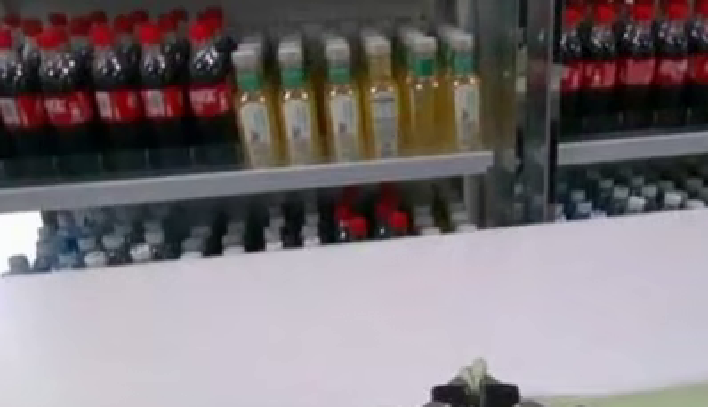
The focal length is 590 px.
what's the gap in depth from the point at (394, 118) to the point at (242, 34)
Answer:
Around 7.4 in.
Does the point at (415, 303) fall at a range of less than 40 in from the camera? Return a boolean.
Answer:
True
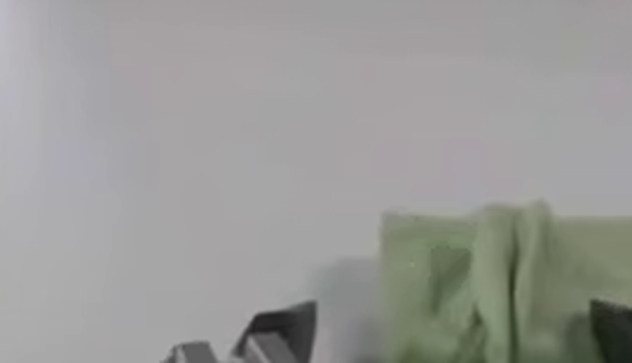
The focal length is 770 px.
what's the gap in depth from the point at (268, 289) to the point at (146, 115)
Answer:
Around 4.4 in.
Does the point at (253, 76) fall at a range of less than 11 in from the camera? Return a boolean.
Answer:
False
